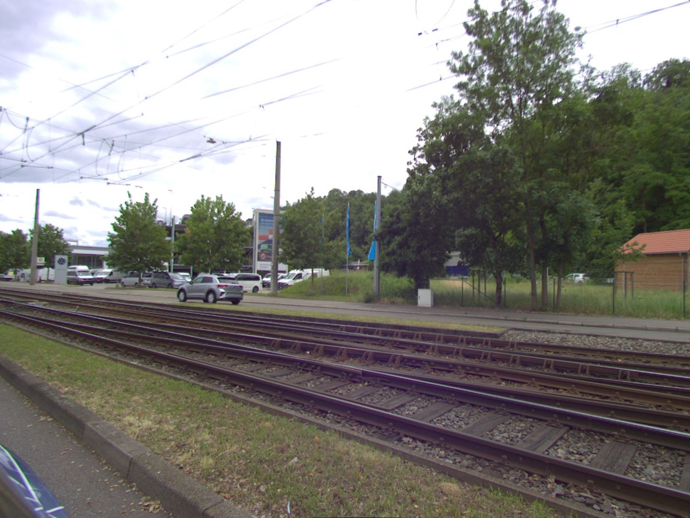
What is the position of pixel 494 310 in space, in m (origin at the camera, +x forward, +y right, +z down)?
(21.68, 7.63, 2.53)

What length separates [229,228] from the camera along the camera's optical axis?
3674 cm

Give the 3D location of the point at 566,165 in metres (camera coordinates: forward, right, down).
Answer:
(19.67, 10.34, -4.26)

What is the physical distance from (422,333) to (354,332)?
1942mm

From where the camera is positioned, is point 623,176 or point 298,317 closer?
point 298,317

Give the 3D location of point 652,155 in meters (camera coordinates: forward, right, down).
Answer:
(47.69, 35.05, -11.44)

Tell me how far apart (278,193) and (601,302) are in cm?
2199

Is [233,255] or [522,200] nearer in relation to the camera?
[522,200]

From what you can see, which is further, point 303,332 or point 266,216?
point 266,216

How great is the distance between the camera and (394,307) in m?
24.5

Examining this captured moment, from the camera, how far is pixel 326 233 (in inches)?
1217

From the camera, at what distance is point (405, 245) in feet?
83.4

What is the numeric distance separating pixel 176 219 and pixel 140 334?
53210 mm

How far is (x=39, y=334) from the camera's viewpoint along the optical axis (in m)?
10.1

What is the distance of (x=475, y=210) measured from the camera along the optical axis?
64.3 ft

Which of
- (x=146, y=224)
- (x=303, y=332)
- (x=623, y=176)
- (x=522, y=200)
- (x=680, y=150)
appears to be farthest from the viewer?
(x=623, y=176)

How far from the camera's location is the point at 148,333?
11.4m

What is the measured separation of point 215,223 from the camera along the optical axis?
37833mm

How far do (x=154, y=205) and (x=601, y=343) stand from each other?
4558 centimetres

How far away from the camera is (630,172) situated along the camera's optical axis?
46562mm

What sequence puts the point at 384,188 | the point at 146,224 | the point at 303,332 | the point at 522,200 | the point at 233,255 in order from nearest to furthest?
the point at 303,332 → the point at 522,200 → the point at 384,188 → the point at 233,255 → the point at 146,224

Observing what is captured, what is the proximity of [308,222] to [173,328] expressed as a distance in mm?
20578

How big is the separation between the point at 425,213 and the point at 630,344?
37.2ft
